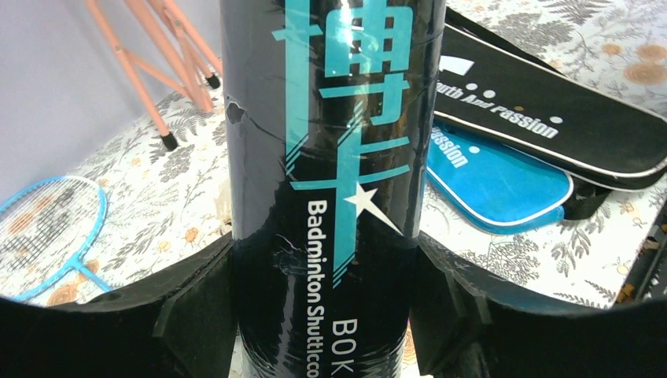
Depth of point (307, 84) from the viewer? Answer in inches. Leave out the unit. 3.0
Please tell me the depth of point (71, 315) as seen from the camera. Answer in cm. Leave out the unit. 4.3
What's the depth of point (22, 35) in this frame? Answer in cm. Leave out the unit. 47.6
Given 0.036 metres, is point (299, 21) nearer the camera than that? nope
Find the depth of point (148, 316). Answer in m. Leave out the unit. 0.061
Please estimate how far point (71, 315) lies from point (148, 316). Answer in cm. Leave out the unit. 1.9
